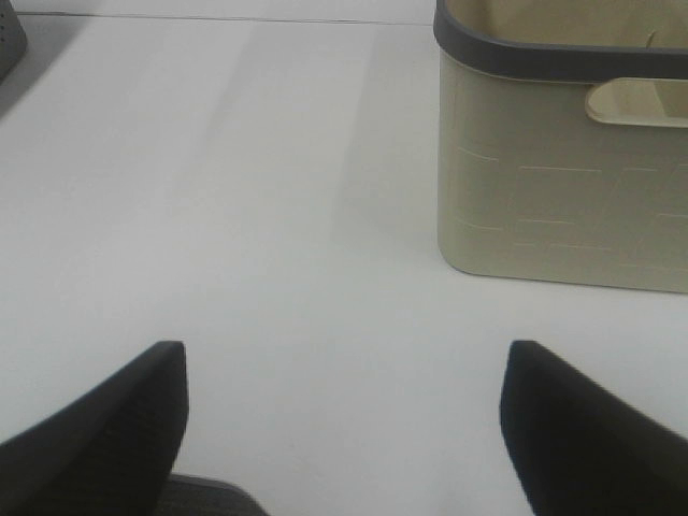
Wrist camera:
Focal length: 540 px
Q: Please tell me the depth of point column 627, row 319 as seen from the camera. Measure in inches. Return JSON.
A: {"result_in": 15.8}
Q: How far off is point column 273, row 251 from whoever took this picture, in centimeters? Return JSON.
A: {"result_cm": 45.9}
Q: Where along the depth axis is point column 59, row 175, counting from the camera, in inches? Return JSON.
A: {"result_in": 20.8}
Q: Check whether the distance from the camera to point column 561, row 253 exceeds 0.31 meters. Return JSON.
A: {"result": true}
